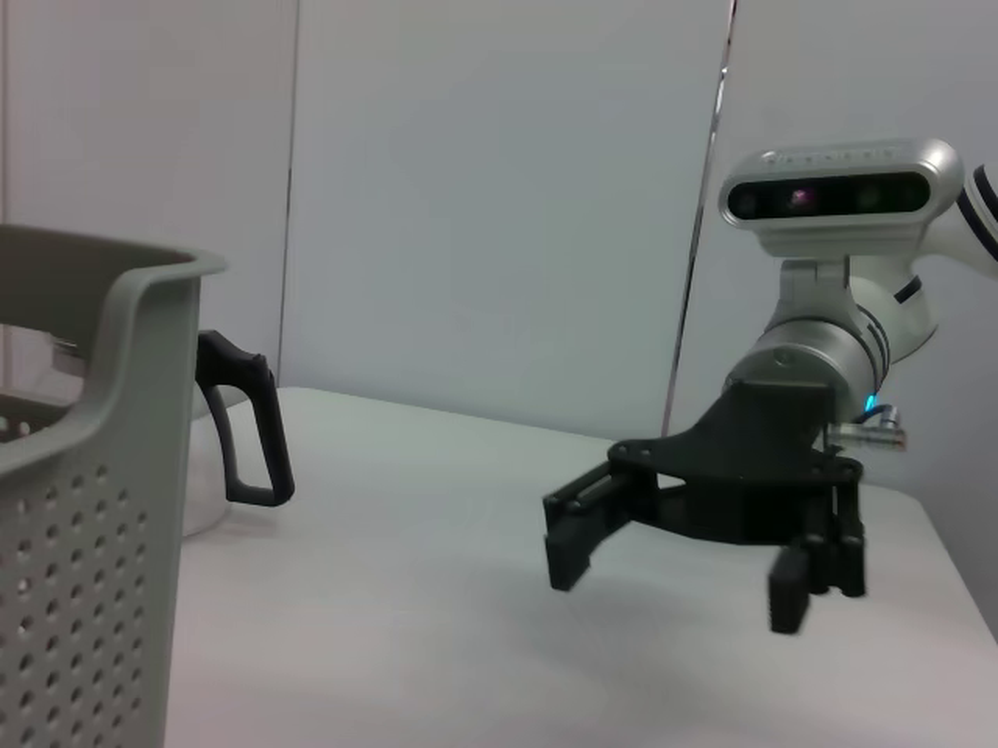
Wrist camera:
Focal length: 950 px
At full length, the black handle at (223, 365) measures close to 10.6 cm.
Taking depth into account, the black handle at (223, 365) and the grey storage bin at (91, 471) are 30.1 cm apart.
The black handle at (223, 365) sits 54.7 cm from the camera.
